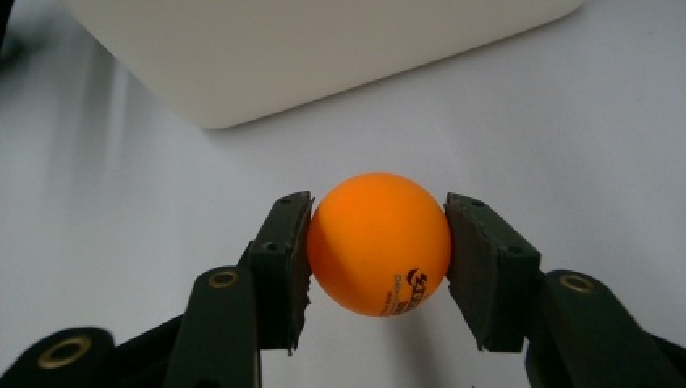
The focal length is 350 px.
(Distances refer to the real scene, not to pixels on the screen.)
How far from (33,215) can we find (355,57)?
0.204 meters

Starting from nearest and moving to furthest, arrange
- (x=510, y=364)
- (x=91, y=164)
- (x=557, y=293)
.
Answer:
(x=557, y=293) < (x=510, y=364) < (x=91, y=164)

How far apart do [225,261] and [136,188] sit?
0.076 meters

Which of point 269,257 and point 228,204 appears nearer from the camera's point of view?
point 269,257

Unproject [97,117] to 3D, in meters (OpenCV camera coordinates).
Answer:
(-0.161, -0.050, 0.229)

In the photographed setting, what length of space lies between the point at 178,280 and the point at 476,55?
0.640ft

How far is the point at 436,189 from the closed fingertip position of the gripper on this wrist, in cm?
6.4

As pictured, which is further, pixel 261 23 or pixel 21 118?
pixel 21 118

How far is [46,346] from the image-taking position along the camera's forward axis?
2.00 inches

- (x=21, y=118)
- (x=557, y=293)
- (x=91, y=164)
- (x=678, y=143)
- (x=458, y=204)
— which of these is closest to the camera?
(x=557, y=293)

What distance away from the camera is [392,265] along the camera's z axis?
7.1cm

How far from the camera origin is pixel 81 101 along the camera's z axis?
0.240 metres

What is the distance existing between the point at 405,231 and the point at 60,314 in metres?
0.187

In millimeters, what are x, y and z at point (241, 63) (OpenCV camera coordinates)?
(-45, -58, 156)

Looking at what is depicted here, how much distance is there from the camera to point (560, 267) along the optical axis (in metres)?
0.140

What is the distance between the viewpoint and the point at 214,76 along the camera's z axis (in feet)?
0.520

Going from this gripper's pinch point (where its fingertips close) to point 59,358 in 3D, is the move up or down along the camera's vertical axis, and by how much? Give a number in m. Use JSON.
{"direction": "down", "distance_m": 0.017}

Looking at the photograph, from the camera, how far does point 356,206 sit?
76 mm

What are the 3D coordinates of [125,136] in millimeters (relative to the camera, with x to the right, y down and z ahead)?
(-135, -35, 217)

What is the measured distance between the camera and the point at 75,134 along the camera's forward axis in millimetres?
226

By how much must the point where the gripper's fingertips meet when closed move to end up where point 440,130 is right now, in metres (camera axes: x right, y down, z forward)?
(0.041, -0.039, 0.066)

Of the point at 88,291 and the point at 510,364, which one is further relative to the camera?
the point at 88,291

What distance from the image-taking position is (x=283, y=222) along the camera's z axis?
0.076 metres

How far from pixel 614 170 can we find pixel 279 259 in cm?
16.0

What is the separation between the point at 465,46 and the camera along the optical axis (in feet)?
0.596

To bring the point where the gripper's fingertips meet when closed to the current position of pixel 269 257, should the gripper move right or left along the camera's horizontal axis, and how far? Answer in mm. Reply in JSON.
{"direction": "left", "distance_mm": 22}

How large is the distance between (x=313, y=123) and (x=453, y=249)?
127 mm
